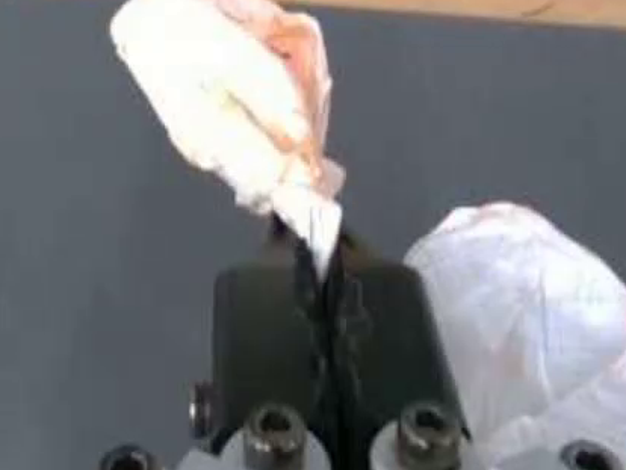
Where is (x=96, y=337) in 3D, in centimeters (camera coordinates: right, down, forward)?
(-5.2, 1.9, 17.3)

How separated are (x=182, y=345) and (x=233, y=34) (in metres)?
0.065

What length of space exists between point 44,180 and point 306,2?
3.56 inches

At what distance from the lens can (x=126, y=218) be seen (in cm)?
18.9

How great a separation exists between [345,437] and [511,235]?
0.184ft

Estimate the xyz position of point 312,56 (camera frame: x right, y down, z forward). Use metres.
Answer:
(0.000, -0.025, 0.139)

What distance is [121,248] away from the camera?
0.608 feet

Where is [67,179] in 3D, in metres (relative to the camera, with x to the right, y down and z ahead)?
(-0.066, -0.011, 0.194)

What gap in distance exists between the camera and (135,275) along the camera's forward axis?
0.596 feet

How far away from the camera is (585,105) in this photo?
0.710 feet

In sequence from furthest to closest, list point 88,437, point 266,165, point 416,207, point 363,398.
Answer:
point 416,207 → point 88,437 → point 266,165 → point 363,398

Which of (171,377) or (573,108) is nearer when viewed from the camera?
(171,377)

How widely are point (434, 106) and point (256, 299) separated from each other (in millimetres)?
111

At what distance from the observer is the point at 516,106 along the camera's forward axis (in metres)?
0.214

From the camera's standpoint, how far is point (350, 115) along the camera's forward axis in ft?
0.687

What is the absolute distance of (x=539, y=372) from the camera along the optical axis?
0.438 feet

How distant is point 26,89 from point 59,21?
2.3cm

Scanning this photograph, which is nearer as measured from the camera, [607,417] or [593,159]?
[607,417]

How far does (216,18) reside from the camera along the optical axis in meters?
0.132

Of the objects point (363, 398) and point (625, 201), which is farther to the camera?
point (625, 201)

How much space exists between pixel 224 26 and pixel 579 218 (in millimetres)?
110

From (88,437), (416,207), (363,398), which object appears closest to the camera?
(363,398)

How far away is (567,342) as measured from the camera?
0.134m
